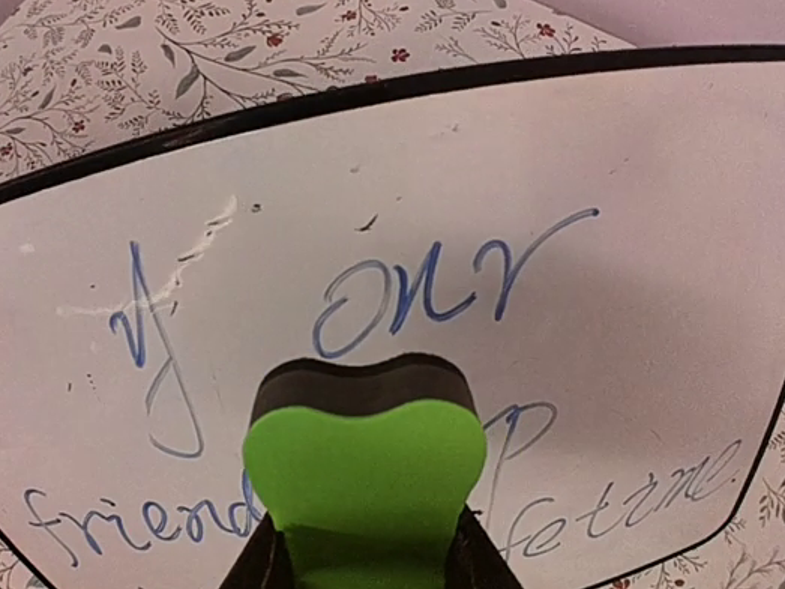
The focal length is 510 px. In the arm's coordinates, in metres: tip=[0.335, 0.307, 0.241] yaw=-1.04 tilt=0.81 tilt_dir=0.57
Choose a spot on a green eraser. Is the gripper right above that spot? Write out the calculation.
Green eraser: at (362, 477)
Going straight down, the gripper lands at: (370, 523)
Error right in the picture ≈ 0.000 m
Error up in the picture ≈ 0.012 m
Picture right, in the arm's axes = (cos(yaw), sin(yaw)) = (cos(-1.04), sin(-1.04)) = (0.506, -0.862)
Picture up, in the arm's axes = (-sin(yaw), cos(yaw)) = (0.862, 0.506)
Move = error right × picture right + error up × picture up = 0.000 × (0.506, -0.862) + 0.012 × (0.862, 0.506) = (0.010, 0.006) m
Goal = tip + move = (0.335, 0.307) + (0.010, 0.006) = (0.345, 0.313) m
Length of the move = √(0.010² + 0.006²) = 0.012 m
Lined up (within 0.02 m)? 0.012 < 0.02, so yes
